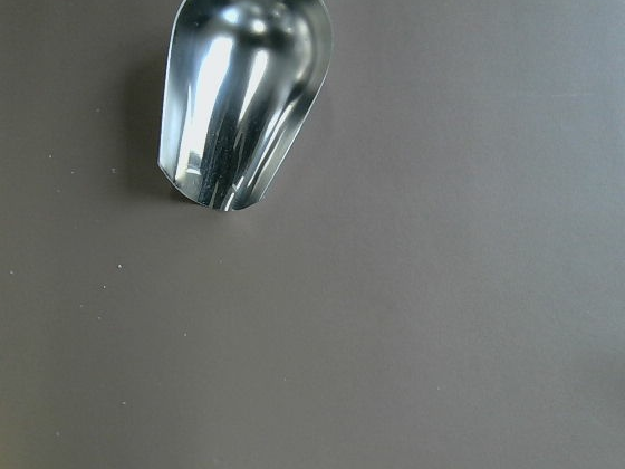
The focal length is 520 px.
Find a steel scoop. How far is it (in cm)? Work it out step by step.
Pixel: (252, 36)
Edge pixels: (166, 75), (313, 100)
Size in pixels = √((313 − 166)² + (100 − 75)²) = 149 px
Physical size ≈ 9.1 cm
Distance = focal length × physical size ÷ size in pixels = 520 × 9.1 ÷ 149 = 31.8 cm
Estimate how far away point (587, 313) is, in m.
0.336
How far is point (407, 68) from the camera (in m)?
0.351
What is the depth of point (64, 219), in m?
0.340
